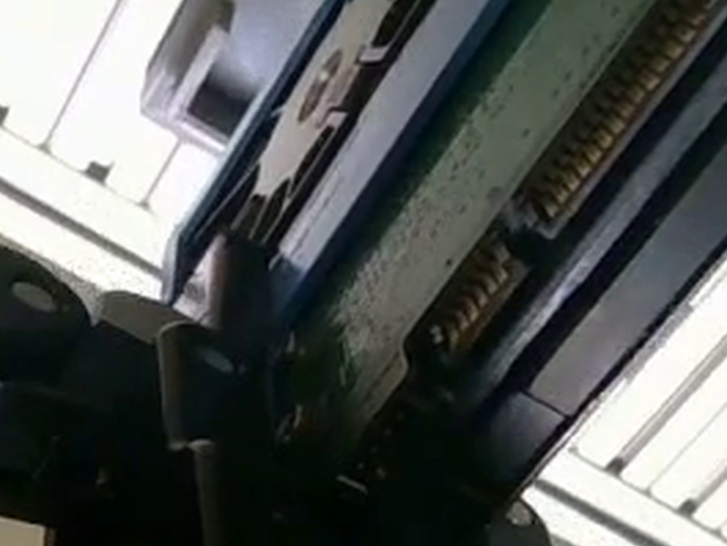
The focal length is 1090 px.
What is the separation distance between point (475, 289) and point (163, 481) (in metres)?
0.037

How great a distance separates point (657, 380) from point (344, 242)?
32.5cm

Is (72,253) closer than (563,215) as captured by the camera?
No

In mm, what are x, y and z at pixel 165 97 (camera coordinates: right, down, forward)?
(-69, -60, 380)

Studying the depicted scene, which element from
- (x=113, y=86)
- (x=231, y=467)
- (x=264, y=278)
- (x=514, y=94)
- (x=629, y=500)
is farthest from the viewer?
(x=629, y=500)

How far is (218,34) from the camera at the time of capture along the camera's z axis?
356 millimetres

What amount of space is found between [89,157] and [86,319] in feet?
0.965

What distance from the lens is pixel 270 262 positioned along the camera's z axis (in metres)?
0.153

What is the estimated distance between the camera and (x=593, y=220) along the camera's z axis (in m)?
0.109

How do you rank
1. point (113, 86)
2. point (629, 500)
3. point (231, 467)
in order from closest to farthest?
point (231, 467)
point (113, 86)
point (629, 500)

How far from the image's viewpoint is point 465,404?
115 millimetres

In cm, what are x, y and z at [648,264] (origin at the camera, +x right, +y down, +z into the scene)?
(2.8, -0.1, 10.9)

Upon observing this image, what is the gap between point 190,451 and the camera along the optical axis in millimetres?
98

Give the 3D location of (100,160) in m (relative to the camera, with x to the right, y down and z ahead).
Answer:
(-0.096, -0.041, 0.395)

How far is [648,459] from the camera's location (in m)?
0.453

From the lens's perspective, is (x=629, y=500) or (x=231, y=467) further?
(x=629, y=500)

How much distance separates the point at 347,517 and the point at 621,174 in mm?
45

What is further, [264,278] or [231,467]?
[264,278]

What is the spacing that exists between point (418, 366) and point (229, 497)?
29mm

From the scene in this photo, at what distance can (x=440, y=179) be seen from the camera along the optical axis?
12.5cm

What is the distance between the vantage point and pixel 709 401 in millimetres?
441

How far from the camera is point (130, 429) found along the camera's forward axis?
0.357 ft
